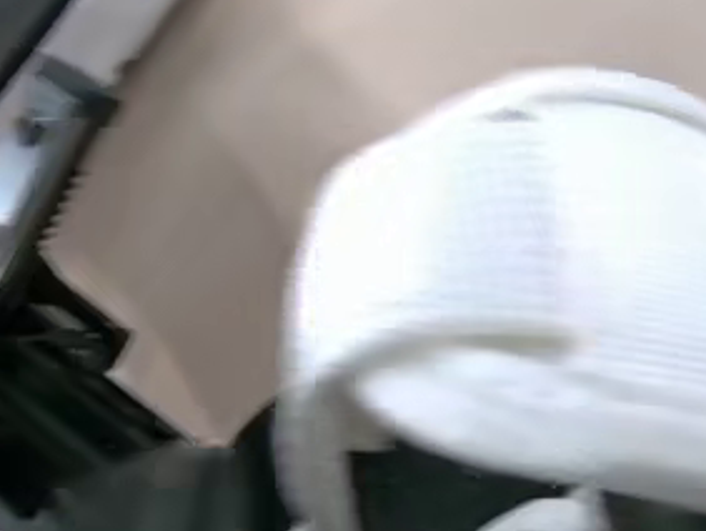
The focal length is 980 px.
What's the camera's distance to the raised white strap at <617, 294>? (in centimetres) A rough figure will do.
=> Somewhere near 7 centimetres.
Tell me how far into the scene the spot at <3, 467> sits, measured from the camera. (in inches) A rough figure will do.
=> Roughly 7 inches from the viewpoint.
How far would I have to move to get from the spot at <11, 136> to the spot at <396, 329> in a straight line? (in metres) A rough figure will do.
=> Estimated: 0.10 metres.
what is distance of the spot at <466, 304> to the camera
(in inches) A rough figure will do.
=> Roughly 3 inches.
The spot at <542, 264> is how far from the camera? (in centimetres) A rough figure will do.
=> Around 8 centimetres.
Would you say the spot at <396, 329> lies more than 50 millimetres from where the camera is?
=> Yes.
